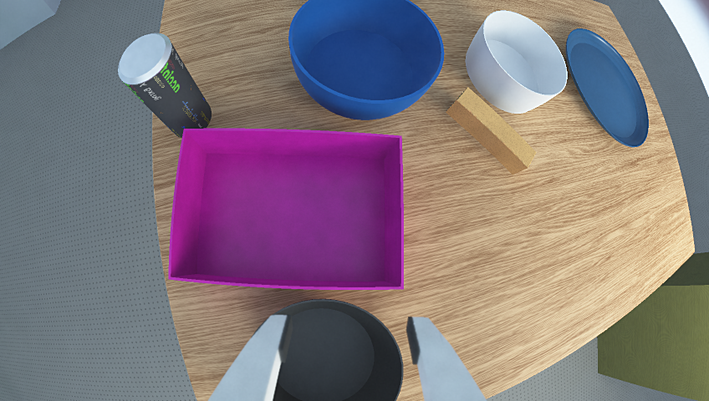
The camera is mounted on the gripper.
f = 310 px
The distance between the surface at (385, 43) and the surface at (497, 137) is 7.3 inches.
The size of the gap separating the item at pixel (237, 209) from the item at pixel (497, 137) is 4.0 inches.
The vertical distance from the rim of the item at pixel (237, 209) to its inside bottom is 2.6 inches.
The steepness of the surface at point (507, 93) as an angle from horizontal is 87°.
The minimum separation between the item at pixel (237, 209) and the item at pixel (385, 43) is 1.1 inches.
